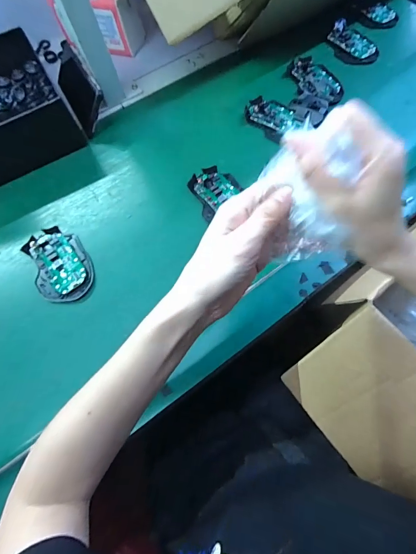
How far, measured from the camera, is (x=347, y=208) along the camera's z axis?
20.2 centimetres

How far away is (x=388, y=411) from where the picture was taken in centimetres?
34.3

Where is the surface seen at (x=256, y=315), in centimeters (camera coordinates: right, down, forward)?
(6.2, 4.7, 40.5)

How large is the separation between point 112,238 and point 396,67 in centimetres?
63.3

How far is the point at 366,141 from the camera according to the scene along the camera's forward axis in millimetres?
183

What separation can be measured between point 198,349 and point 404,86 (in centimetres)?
60.7

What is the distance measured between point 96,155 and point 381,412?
550 mm

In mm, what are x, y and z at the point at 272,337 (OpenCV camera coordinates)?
(105, 96, 511)

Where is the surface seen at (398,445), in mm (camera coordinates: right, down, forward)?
(207, 181, 346)

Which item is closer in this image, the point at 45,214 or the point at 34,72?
the point at 45,214

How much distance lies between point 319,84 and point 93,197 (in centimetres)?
41.9

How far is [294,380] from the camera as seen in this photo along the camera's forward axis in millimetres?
422

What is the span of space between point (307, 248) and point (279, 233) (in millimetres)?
26

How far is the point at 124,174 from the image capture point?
1.652 ft

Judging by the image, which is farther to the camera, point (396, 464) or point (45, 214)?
point (45, 214)

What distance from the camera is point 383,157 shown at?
0.185 m

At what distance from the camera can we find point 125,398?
255 millimetres

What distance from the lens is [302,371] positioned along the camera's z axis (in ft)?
1.337

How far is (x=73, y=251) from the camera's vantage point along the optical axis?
45.0 cm

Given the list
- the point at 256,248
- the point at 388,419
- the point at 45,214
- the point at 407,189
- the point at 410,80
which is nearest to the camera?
the point at 256,248

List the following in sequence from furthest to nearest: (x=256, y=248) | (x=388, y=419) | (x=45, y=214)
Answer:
1. (x=45, y=214)
2. (x=388, y=419)
3. (x=256, y=248)

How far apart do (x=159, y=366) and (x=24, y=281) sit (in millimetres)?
285

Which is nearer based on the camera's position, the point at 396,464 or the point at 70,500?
the point at 70,500
